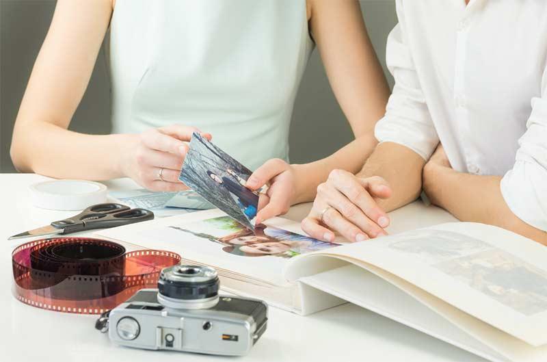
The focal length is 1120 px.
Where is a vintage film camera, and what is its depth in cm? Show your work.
Pixel: (187, 315)
Opposite edges: (102, 315), (267, 317)
Span in the image = sqrt((267 - 102)^2 + (317 - 315)^2) = 165 px
Physical span: about 11.2 cm
Depth = focal length * physical span / span in the image = 1120 * 11.2 / 165 = 76.0 cm
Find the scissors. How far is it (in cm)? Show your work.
Pixel: (91, 220)
Opposite edges: (9, 237), (152, 212)
Span in the image = sqrt((152 - 9)^2 + (237 - 212)^2) = 145 px
Physical span: about 13.2 cm
Depth = focal length * physical span / span in the image = 1120 * 13.2 / 145 = 102.0 cm
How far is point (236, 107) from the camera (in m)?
1.406
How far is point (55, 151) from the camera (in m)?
1.253
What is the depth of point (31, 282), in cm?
83.2
